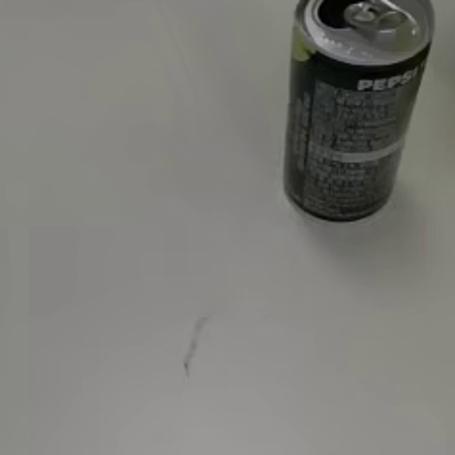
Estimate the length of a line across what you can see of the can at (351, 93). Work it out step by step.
Physical size ≈ 4.6 cm
Edge pixels: (291, 88), (413, 100)
Apparent size = √((413 - 291)² + (100 - 88)²) = 123 px
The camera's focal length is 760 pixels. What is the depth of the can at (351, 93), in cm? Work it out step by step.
Distance from the camera = focal length · physical size / apparent size = 760 · 4.6 / 123 = 28.4 cm
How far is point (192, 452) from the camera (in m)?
0.282
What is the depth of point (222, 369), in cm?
30.2
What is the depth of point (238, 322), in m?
0.314
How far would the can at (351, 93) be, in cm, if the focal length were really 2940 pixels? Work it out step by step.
Distance from the camera = focal length · physical size / apparent size = 2940 · 4.6 / 123 = 110.0 cm
